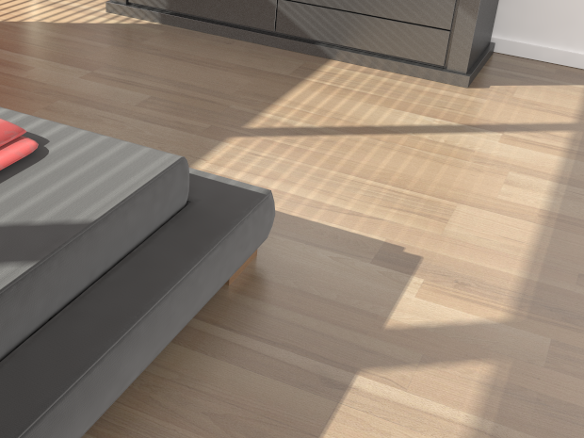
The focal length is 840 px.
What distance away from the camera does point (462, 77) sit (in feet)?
11.1

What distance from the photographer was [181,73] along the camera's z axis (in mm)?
3282

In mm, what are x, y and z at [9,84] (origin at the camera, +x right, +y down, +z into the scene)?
(-1041, -497, 3026)

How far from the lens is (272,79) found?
330 cm

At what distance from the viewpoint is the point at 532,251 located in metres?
2.30

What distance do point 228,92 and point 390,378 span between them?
1.64 meters

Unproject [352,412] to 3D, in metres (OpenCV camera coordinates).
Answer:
(0.12, 0.38, 1.68)

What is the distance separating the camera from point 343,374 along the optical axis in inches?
70.0

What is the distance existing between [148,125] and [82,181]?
107 centimetres

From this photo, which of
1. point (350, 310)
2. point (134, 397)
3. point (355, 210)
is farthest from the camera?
point (355, 210)

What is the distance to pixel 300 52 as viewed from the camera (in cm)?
362

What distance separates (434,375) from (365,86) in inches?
68.9

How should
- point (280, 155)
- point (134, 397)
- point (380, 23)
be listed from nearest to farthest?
point (134, 397) → point (280, 155) → point (380, 23)

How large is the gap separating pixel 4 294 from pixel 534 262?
4.64ft

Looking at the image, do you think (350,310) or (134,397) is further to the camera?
(350,310)

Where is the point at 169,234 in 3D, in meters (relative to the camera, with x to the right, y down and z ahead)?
(-0.27, 0.03, 1.84)

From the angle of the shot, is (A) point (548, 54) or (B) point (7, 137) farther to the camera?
(A) point (548, 54)

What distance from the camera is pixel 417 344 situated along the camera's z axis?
1.89 meters

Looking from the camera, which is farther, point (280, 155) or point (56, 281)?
point (280, 155)

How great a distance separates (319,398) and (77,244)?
0.57 m

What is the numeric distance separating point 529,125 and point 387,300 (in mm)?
1364

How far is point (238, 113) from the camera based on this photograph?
9.74 ft

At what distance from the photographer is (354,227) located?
233cm
